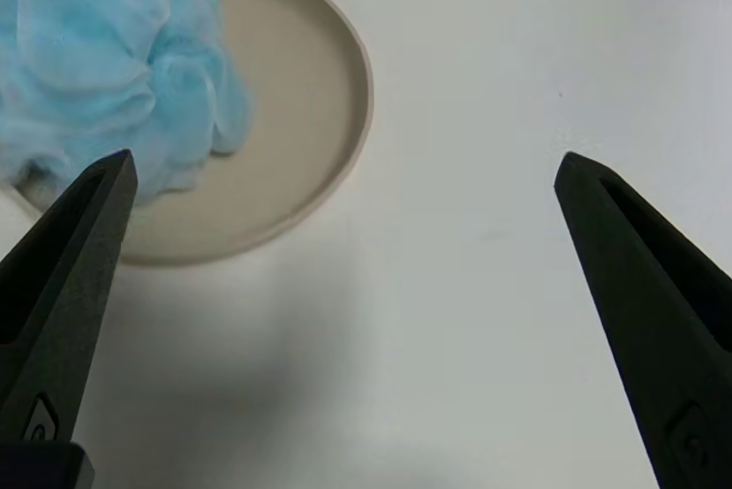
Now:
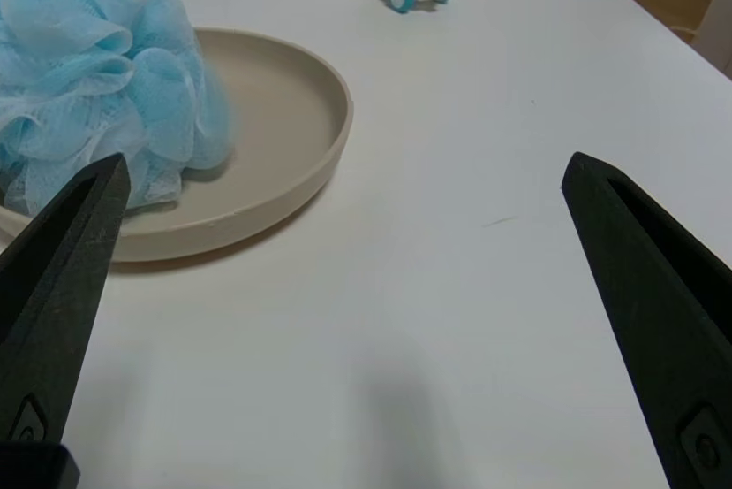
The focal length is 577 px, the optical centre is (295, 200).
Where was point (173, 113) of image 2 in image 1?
[192, 123]
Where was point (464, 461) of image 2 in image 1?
[403, 474]
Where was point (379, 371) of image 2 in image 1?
[351, 387]
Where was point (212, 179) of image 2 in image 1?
[229, 154]
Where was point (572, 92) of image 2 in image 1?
[603, 67]
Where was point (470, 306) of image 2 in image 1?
[439, 329]
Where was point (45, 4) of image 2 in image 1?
[65, 40]
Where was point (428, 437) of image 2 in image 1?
[379, 451]
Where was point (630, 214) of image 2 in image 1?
on the gripper
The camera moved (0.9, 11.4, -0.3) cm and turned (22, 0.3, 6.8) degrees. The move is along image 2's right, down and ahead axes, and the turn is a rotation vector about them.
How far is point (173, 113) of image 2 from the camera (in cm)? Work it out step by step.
In image 1: (192, 123)
Lens distortion: small
With the camera's turn undone = (192, 123) rotated by (-22, -0.3, -6.8) degrees = (191, 361)
Parallax in y = 361 - 113 = 248 px
Pixels from centre = 361 - 200 = 161 px
Depth = (focal length · move down - pixels from centre · move ahead) / parallax = (577 · 11.4 - 161 · (-0.3)) / 248 = (6577.8 - (-48.3)) / 248 = 6626.1 / 248 = 26.7 cm
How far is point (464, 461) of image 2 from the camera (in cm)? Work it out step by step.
In image 1: (403, 474)
Lens distortion: small
With the camera's turn undone = (403, 474) rotated by (-22, -0.3, -6.8) degrees = (493, 803)
Parallax in y = 803 - 461 = 342 px
Pixels from centre = 803 - 200 = 603 px
Depth = (focal length · move down - pixels from centre · move ahead) / parallax = (577 · 11.4 - 603 · (-0.3)) / 342 = (6577.8 - (-180.9)) / 342 = 6758.7 / 342 = 19.8 cm
